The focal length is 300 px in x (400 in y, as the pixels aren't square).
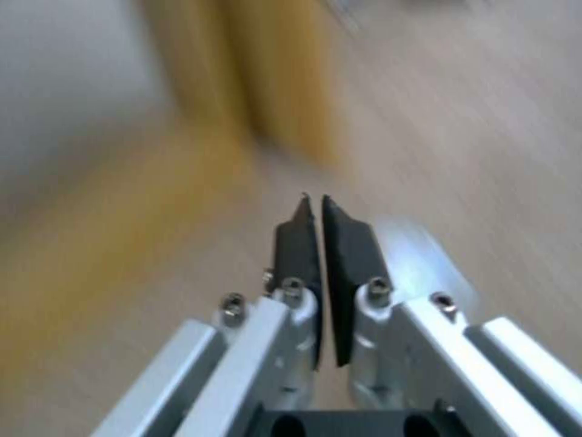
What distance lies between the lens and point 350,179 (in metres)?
0.495

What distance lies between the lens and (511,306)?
12.12 inches

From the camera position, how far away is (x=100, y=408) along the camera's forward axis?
14.49 inches
